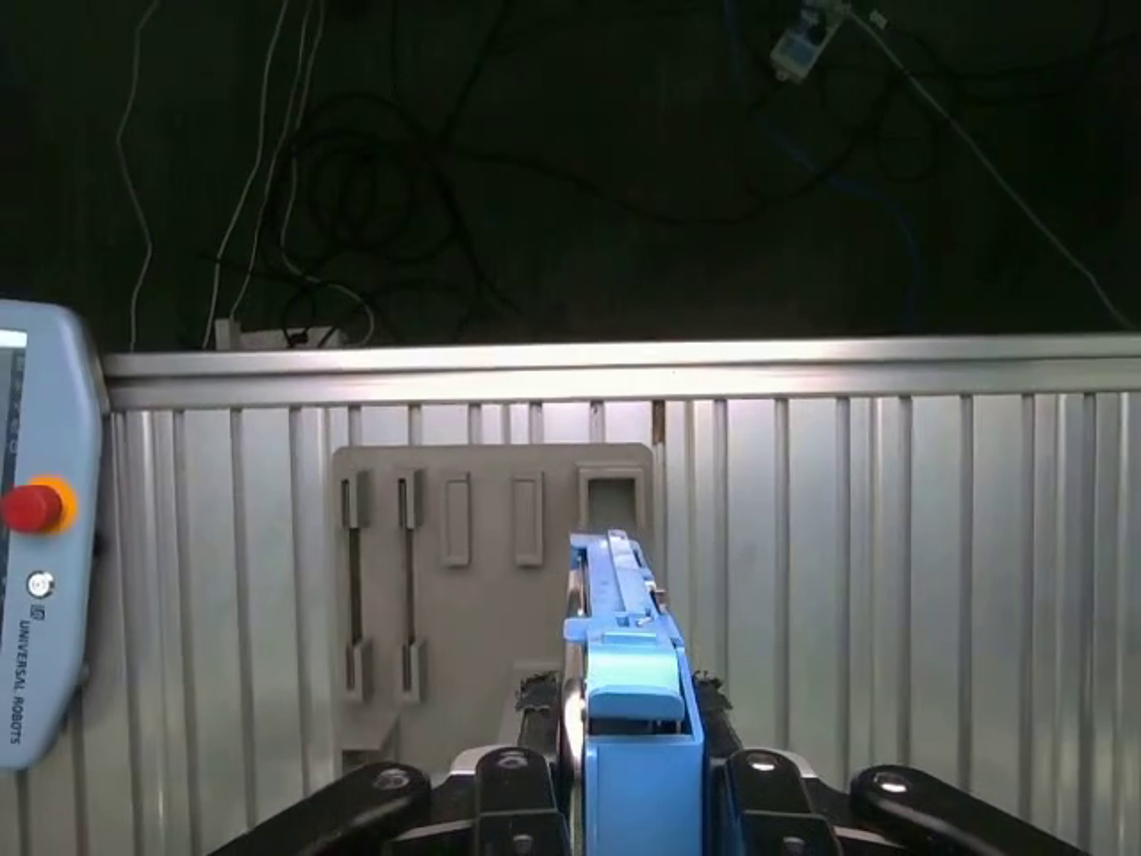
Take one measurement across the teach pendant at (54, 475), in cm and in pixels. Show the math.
Real span: about 27.4 cm
Opposite edges: (54, 305), (54, 739)
Span in the image = 739 - 305 = 434 px
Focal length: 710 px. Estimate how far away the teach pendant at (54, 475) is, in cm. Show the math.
Distance from the camera = focal length * real span / span in the image = 710 * 27.4 / 434 = 44.8 cm
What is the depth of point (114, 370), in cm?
46.5
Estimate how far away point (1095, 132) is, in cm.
123.7
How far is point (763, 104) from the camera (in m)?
1.25
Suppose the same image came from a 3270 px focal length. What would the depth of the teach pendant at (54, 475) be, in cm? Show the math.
Distance from the camera = focal length * real span / span in the image = 3270 * 27.4 / 434 = 206.4 cm
